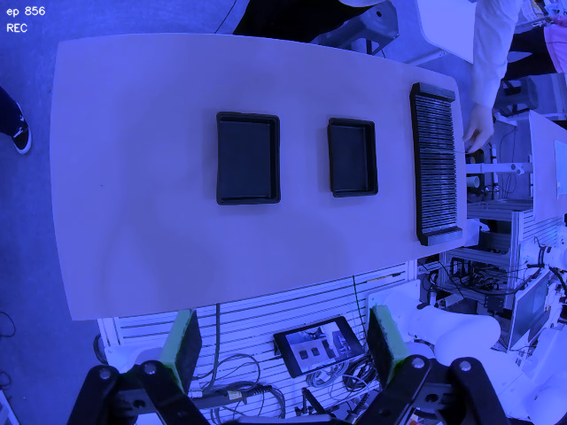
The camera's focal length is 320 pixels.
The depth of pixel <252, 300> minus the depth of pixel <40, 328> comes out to -341 mm.
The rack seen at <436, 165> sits 888 mm from the camera.
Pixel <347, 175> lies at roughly 785 mm from the camera.
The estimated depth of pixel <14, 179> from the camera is 1106 mm.
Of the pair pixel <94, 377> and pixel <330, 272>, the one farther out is pixel <330, 272>.
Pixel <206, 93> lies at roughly 628 mm from the camera.
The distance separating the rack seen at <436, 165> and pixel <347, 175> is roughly 325 mm.
